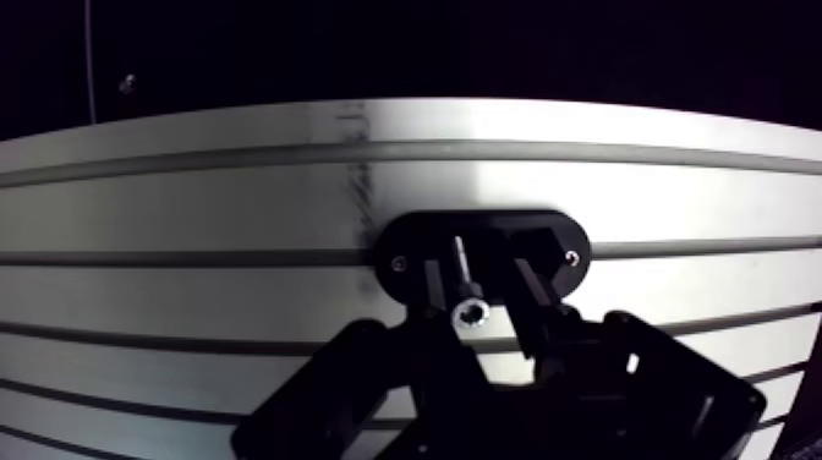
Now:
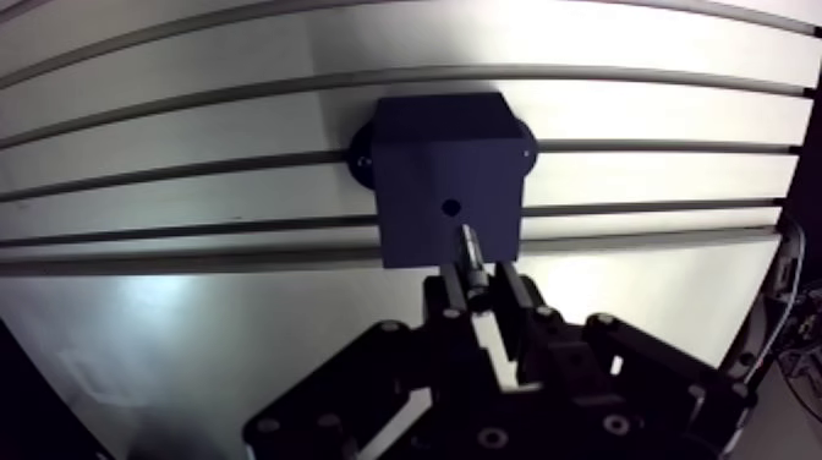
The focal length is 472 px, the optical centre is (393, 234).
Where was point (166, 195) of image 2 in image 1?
out of view
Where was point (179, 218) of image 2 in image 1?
out of view
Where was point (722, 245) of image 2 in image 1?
out of view
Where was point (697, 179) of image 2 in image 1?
out of view
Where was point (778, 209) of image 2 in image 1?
out of view
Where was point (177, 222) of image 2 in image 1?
out of view
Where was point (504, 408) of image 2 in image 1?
on the gripper
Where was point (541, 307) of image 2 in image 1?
on the gripper
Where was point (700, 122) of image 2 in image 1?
out of view
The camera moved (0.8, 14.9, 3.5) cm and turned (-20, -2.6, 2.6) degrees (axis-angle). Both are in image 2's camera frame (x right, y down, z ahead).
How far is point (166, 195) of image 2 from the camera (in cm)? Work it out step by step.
In image 1: out of view, so can't triangulate
Estimated depth: about 31.4 cm
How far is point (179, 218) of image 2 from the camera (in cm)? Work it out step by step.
In image 1: out of view, so can't triangulate
Estimated depth: about 32.6 cm
